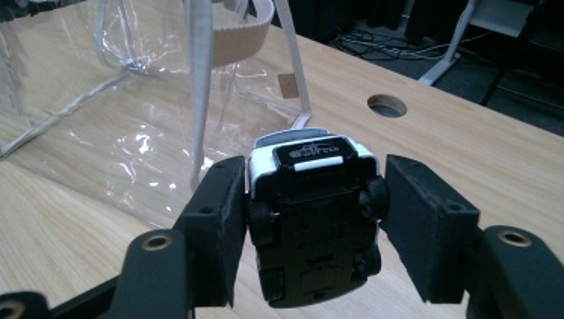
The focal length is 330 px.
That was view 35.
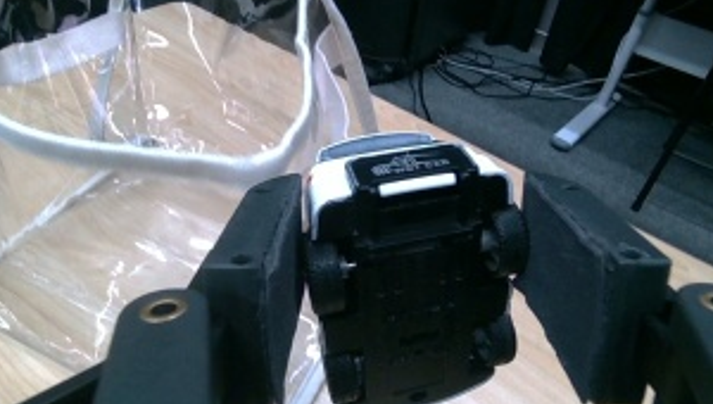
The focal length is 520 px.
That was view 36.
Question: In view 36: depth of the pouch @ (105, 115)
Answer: 42.0 cm

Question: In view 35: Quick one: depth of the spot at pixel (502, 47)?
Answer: 172.1 cm

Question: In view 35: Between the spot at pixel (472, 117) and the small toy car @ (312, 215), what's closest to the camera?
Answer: The small toy car @ (312, 215)

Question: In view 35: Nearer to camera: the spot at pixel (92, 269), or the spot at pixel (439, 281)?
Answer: The spot at pixel (439, 281)

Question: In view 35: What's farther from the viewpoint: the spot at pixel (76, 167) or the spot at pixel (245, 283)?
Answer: The spot at pixel (76, 167)

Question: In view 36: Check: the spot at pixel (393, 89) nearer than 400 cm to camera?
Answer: Yes

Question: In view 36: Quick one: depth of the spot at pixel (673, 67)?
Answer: 178.1 cm

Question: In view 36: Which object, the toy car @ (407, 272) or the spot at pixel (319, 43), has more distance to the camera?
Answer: The spot at pixel (319, 43)

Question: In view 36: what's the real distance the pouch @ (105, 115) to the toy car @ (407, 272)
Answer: 40.0 cm

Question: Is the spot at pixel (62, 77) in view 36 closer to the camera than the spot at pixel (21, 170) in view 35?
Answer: No

